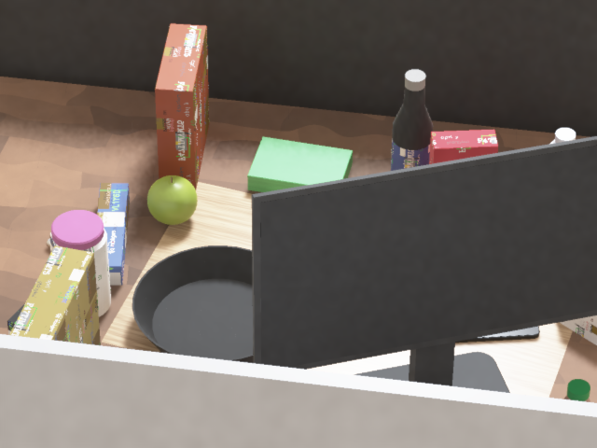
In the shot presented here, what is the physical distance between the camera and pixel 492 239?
2.911 metres

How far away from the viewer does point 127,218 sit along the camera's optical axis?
3.375 meters

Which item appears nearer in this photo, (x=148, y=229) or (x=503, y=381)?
(x=503, y=381)

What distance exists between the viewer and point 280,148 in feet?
11.399

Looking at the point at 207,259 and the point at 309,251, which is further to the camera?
the point at 207,259

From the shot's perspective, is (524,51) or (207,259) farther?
(524,51)

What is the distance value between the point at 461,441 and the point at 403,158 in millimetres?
998

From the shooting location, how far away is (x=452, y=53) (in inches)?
138.47

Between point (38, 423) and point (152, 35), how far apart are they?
1.207 m

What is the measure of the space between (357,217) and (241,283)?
49.4 centimetres

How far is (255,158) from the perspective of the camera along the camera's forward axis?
136.11 inches

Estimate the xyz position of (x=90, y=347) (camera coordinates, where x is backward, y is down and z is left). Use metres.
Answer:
(-2.429, 0.133, 0.224)

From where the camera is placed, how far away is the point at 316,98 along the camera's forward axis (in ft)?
11.868

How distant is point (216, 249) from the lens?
3281 millimetres

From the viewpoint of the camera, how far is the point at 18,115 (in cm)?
358.0

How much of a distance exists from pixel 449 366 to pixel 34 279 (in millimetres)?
642

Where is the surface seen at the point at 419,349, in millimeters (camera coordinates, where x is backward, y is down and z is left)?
(-3023, 168, -162)

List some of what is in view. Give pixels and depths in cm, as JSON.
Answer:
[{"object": "bottle", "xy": [411, 126], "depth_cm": 331.8}]
